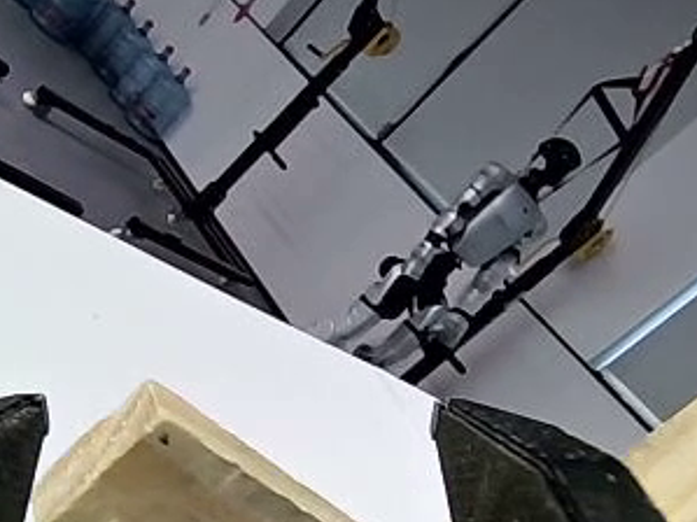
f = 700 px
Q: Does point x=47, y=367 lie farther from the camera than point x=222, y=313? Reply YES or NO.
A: NO
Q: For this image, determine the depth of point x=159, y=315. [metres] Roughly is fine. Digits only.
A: 0.52
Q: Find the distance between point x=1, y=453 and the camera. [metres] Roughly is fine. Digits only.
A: 0.08
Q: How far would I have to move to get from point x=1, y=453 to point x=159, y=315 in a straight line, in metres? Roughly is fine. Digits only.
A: 0.46
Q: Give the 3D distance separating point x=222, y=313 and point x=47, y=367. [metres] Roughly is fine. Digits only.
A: 0.29
